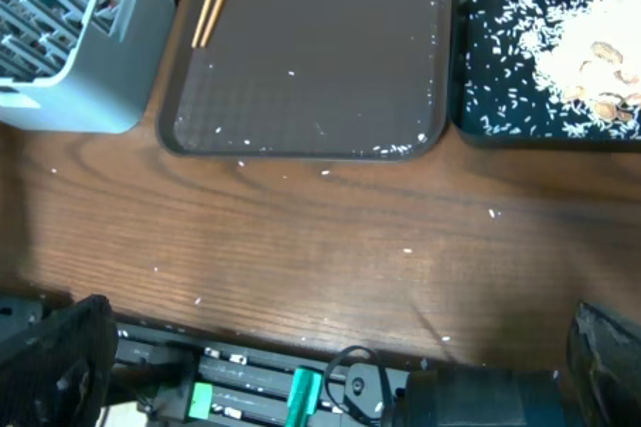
Q1. how far ahead along the gripper direction is the black tray at 313,82
(Unit: meters) Tell me briefly.
A1. Looks like 0.381 metres.

Q2. Left/right offset of the black tray at 313,82 with respect to the end effector in meters? Answer in a sentence.
A2. My estimate is 0.025 metres left.

